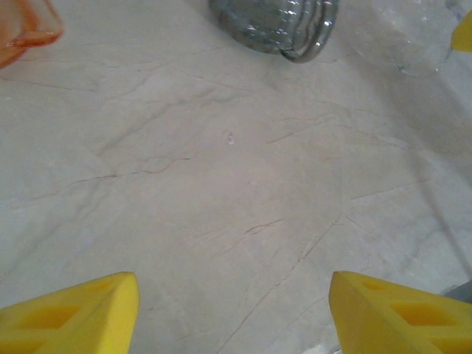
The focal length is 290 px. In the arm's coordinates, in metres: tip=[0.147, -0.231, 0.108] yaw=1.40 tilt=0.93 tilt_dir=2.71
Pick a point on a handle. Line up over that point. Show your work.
Handle: at (325, 25)
Going straight down, the gripper lands at: (181, 298)
Offset right in the picture ~ 0.076 m
Offset up in the picture ~ 0.177 m
Picture right, in the arm's axes = (cos(yaw), sin(yaw)) = (cos(1.40), sin(1.40)) = (0.170, 0.985)
Picture up, in the arm's axes = (-sin(yaw), cos(yaw)) = (-0.985, 0.170)
Move = offset right * picture right + offset up * picture up = 0.076 * (0.170, 0.985) + 0.177 * (-0.985, 0.170) = (-0.161, 0.105) m
Target = tip + move = (0.147, -0.231) + (-0.161, 0.105) = (-0.014, -0.126) m
Distance to move = sqrt((-0.161)**2 + 0.105**2) = 0.192 m
Already lined up (within 0.02 m)? 0.192 >= 0.02, so no
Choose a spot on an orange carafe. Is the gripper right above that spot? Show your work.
Orange carafe: at (30, 22)
Going straight down, the gripper lands at: (181, 298)
Offset right in the picture ~ -0.119 m
Offset up in the picture ~ 0.172 m
Picture right, in the arm's axes = (cos(yaw), sin(yaw)) = (cos(1.40), sin(1.40)) = (0.170, 0.985)
Picture up, in the arm's axes = (-sin(yaw), cos(yaw)) = (-0.985, 0.170)
Move = offset right * picture right + offset up * picture up = -0.119 * (0.170, 0.985) + 0.172 * (-0.985, 0.170) = (-0.190, -0.088) m
Target = tip + move = (0.147, -0.231) + (-0.190, -0.088) = (-0.043, -0.319) m
Distance to move = sqrt((-0.190)**2 + (-0.088)**2) = 0.209 m
Lined up (within 0.02 m)? 0.209 >= 0.02, so no
